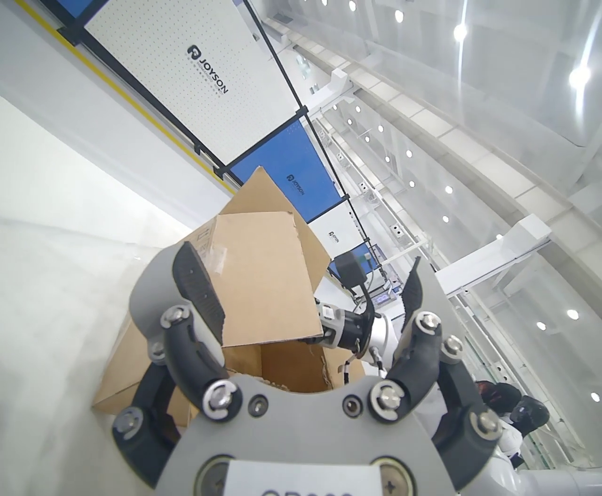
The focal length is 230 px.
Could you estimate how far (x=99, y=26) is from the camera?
1326mm

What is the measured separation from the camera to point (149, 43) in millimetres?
1501

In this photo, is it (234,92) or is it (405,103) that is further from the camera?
(405,103)

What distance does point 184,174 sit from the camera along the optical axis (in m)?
1.840

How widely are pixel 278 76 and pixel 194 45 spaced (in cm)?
68.0

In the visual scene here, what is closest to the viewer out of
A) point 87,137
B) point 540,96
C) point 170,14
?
point 87,137

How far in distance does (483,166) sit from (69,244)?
716.6 cm

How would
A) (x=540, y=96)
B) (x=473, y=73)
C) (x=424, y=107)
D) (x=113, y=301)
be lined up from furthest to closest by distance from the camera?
(x=424, y=107)
(x=473, y=73)
(x=540, y=96)
(x=113, y=301)

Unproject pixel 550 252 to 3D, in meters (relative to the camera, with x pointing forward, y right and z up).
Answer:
(4.832, 5.687, -0.122)

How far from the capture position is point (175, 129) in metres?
2.054

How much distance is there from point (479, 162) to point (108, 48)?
700.3cm

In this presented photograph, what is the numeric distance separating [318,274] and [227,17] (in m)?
2.094

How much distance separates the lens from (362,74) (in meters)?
7.652

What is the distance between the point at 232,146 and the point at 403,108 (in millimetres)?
6569

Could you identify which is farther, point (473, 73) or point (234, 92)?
point (473, 73)

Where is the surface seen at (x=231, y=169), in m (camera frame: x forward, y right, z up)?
(2.472, -0.841, 0.877)

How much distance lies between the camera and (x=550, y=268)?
4.892 m

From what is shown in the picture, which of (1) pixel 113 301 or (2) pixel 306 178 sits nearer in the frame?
(1) pixel 113 301

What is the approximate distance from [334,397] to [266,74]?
2413 millimetres

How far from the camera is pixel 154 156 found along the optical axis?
5.227ft

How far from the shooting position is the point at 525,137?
4470 millimetres

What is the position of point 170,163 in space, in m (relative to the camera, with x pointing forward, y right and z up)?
(1.745, -1.084, 0.676)

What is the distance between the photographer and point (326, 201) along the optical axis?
327.3 cm
